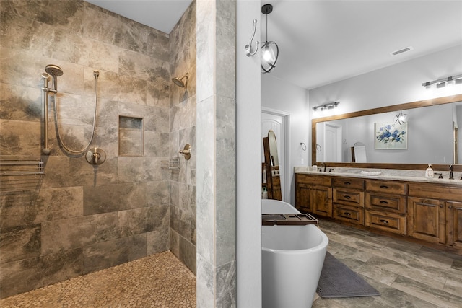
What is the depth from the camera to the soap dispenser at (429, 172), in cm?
274.4
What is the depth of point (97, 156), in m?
2.003
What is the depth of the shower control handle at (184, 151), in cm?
203.2
